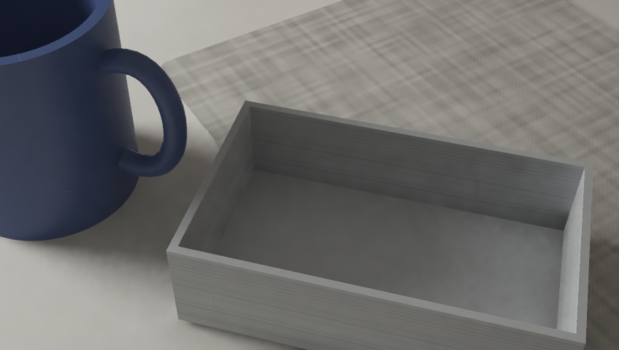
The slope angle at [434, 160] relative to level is 90°.
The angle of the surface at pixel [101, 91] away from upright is 1°.
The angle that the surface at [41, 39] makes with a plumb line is 1°.
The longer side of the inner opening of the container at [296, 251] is 14.2 centimetres.
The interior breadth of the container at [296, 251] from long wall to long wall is 8.4 centimetres.
